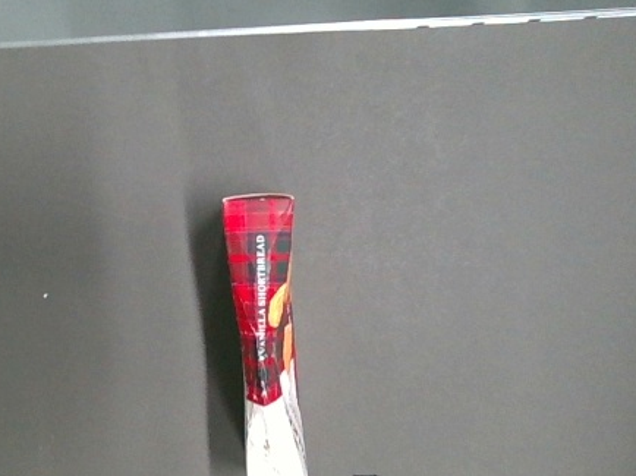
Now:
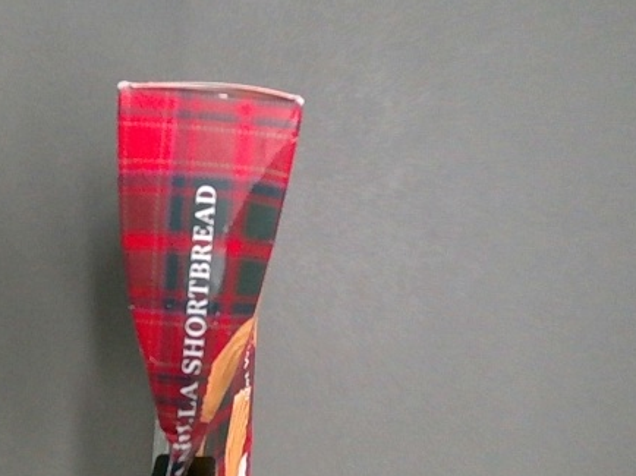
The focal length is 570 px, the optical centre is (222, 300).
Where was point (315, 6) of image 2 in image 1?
[387, 73]
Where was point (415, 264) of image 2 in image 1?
[451, 266]
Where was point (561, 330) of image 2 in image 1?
[560, 320]
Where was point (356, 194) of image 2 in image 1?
[410, 211]
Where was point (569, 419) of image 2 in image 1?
[563, 389]
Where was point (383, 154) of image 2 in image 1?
[432, 183]
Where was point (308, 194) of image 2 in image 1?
[374, 210]
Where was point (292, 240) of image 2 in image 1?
[361, 244]
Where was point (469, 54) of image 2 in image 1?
[499, 112]
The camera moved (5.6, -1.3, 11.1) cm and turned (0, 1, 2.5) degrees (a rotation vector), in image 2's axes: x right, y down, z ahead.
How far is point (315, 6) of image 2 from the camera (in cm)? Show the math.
In image 1: (387, 73)
Lens distortion: small
Corrected for the turn = (387, 73) rotated by (0, -1, -2.5) degrees = (366, 67)
Disparity in y = 67 − 6 = 61 px
Pixels from centre = 67 − 300 = -233 px
Depth = (focal length × move down − pixels from centre × move ahead) / disparity = (570 × (-1.3) − (-233) × 11.1) / 61 = (-741 − (-2586.3)) / 61 = 1845.3 / 61 = 30.3 cm
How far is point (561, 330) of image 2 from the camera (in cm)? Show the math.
In image 1: (560, 320)
Lens distortion: small
Corrected for the turn = (560, 320) rotated by (0, -1, -2.5) degrees = (547, 305)
Disparity in y = 305 − 330 = -25 px
Pixels from centre = 305 − 300 = 5 px
Depth = (focal length × move down − pixels from centre × move ahead) / disparity = (570 × (-1.3) − 5 × 11.1) / (-25) = (-741 − 55.5) / (-25) = -796.5 / (-25) = 31.9 cm
